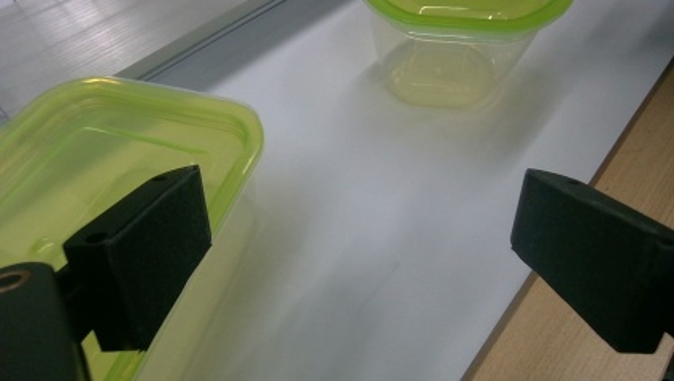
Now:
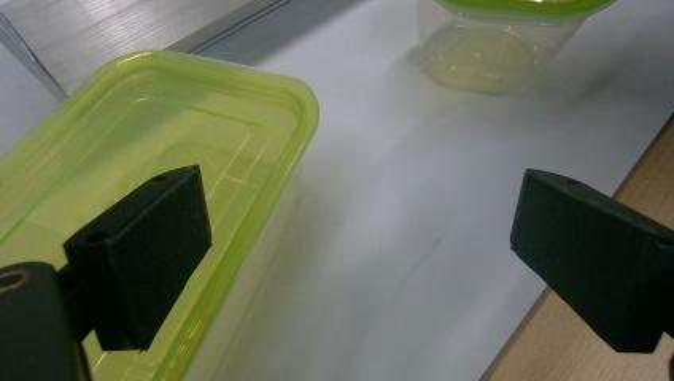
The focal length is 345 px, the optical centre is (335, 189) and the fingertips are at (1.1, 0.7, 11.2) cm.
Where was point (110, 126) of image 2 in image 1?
[52, 156]
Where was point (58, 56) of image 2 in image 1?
[5, 82]
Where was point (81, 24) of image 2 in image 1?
[33, 49]
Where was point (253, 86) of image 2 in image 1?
[200, 112]
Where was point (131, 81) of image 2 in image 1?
[73, 110]
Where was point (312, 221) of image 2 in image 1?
[269, 247]
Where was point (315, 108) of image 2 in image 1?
[260, 133]
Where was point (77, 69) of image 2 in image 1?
[23, 96]
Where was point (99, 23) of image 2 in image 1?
[51, 46]
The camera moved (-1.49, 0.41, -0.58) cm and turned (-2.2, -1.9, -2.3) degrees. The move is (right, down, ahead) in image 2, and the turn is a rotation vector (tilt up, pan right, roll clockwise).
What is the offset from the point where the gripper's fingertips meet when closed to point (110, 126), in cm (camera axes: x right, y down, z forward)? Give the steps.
Match in image 1: (52, 156)
Lens distortion: small
Corrected for the turn = (52, 156) rotated by (2.2, 1.9, 2.3) degrees = (71, 133)
Shift in x = 71 - 110 = -39 px
Pixels from centre = 71 - 335 = -264 px
Depth = (focal length × move right - pixels from centre × move ahead) / shift = (345 × (-1.49) - (-264) × (-0.58)) / (-39) = (-514.05 - 153.12) / (-39) = -667.17 / (-39) = 17.1 cm
Right of the camera ≈ -11.3 cm
Down from the camera ≈ -3.2 cm
Offset = (right, down, depth) - fingertips = (-11.3, -3.2, 17.1) - (1.1, 0.7, 11.2) = (-12.4, -3.9, 5.9) cm
Between the fingers? no
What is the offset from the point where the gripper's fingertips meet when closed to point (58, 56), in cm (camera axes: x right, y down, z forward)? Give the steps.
Match in image 1: (5, 82)
Lens distortion: small
Corrected for the turn = (5, 82) rotated by (2.2, 1.9, 2.3) degrees = (27, 58)
Shift in x = 27 - 58 = -31 px
Pixels from centre = 27 - 335 = -308 px
Depth = (focal length × move right - pixels from centre × move ahead) / shift = (345 × (-1.49) - (-308) × (-0.58)) / (-31) = (-514.05 - 178.64) / (-31) = -692.69 / (-31) = 22.3 cm
Right of the camera ≈ -18.1 cm
Down from the camera ≈ -8.8 cm
Offset = (right, down, depth) - fingertips = (-18.1, -8.8, 22.3) - (1.1, 0.7, 11.2) = (-19.2, -9.5, 11.1) cm
Between the fingers? no
